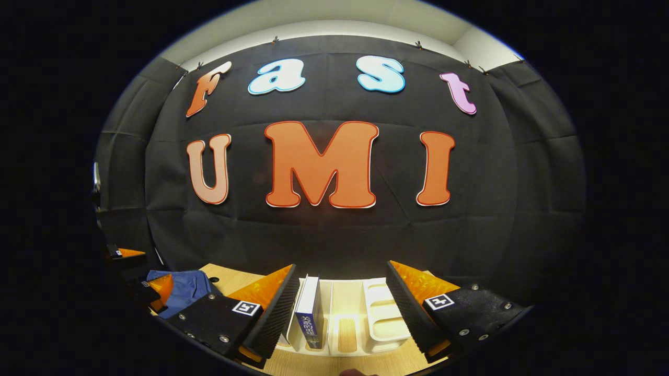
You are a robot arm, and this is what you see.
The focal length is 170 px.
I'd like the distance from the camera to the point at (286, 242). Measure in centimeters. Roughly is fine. 57 cm or so.
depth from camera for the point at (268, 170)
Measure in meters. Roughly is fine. That's 0.51 m.
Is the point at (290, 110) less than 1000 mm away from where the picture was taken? yep
